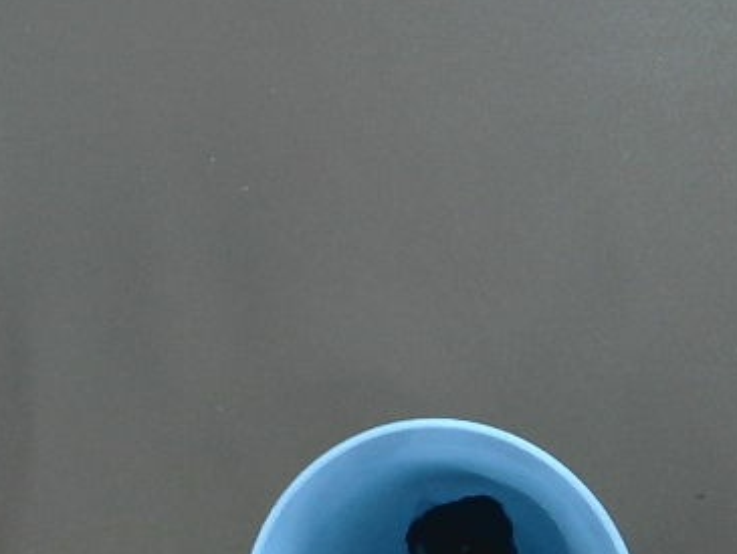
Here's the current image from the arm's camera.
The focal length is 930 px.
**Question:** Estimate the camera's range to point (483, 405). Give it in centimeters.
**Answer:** 27 cm or so.

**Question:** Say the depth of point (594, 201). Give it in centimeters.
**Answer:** It's about 28 cm away.

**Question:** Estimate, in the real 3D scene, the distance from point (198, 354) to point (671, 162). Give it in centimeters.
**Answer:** roughly 15 cm

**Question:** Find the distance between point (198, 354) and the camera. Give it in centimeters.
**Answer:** 29 cm, roughly.

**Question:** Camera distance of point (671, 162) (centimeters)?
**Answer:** It's 28 cm away.

